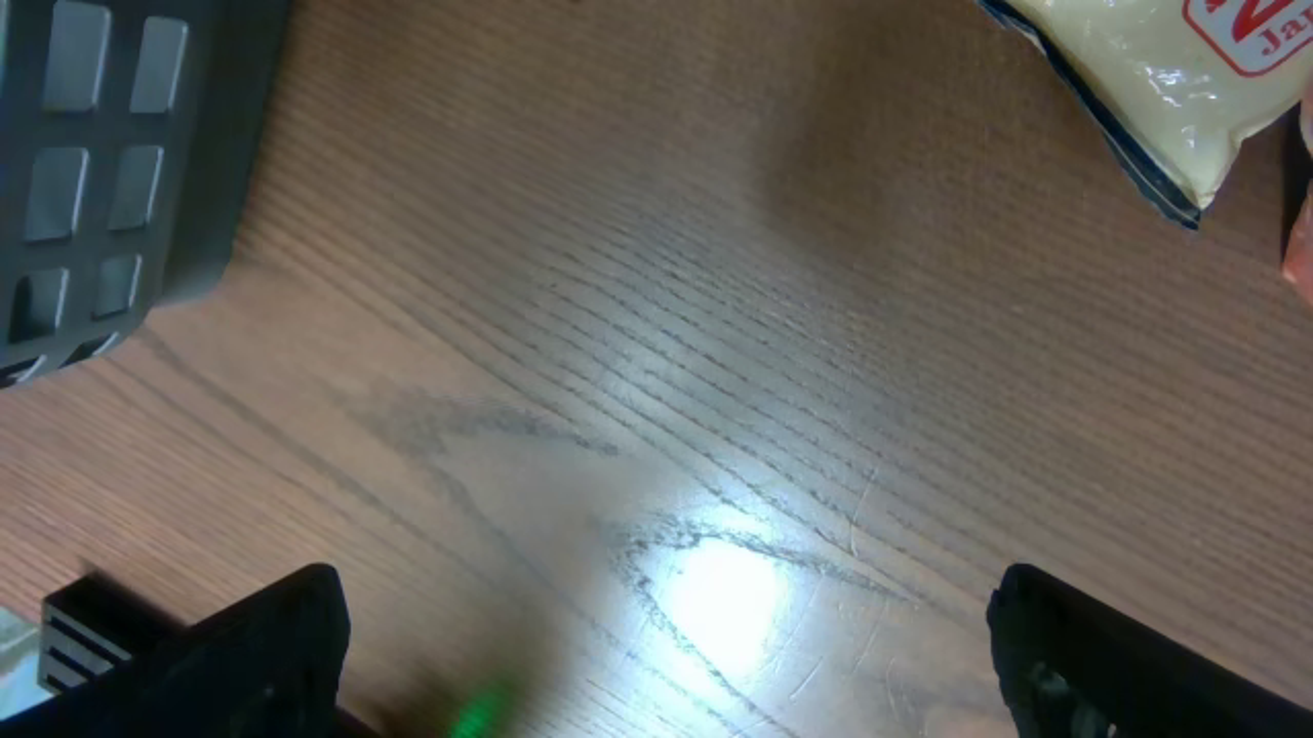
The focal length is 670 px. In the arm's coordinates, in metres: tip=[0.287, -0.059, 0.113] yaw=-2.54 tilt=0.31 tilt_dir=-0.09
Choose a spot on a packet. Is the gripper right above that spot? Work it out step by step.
Packet: at (1186, 70)
Going straight down, the gripper lands at: (753, 376)
Error right in the image ≈ 0.088 m
Error up in the image ≈ 0.082 m
Image right, in the arm's axes = (cos(yaw), sin(yaw)) = (cos(-2.54), sin(-2.54)) = (-0.824, -0.566)
Image up, in the arm's axes = (-sin(yaw), cos(yaw)) = (0.566, -0.824)
Move = error right × image right + error up × image up = 0.088 × (-0.824, -0.566) + 0.082 × (0.566, -0.824) = (-0.026, -0.117) m
New position = tip + move = (0.287, -0.059) + (-0.026, -0.117) = (0.261, -0.176) m
Length of the move = √((-0.026)² + (-0.117)²) = 0.120 m
Lined up (within 0.02 m)? 0.120 ≥ 0.02, so no
